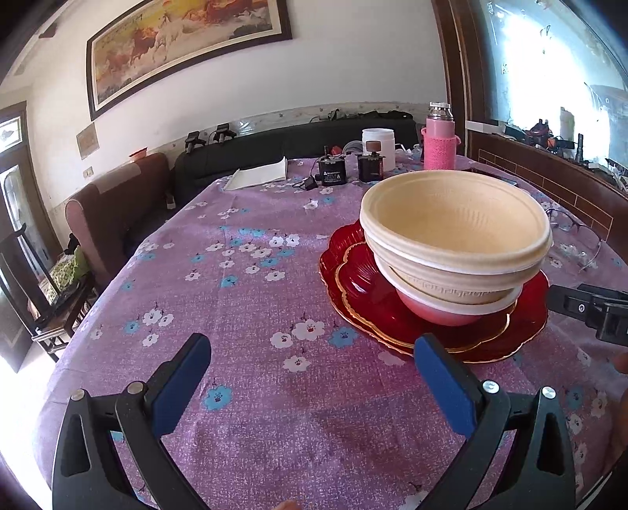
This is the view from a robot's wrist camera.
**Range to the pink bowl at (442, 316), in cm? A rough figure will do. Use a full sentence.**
The camera is separated from the pink bowl at (442, 316) by 14 centimetres.

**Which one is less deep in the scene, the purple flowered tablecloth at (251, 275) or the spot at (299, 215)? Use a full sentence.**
Between the purple flowered tablecloth at (251, 275) and the spot at (299, 215), the lens is nearest to the purple flowered tablecloth at (251, 275).

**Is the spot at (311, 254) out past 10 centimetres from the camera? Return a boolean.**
true

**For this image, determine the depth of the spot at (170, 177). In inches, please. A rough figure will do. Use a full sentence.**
Seen from the camera, the spot at (170, 177) lies at a depth of 59 inches.

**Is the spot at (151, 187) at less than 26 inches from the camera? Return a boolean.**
false

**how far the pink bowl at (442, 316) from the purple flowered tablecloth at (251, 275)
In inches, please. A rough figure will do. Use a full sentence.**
In the real scene, the pink bowl at (442, 316) and the purple flowered tablecloth at (251, 275) are separated by 8 inches, point to point.

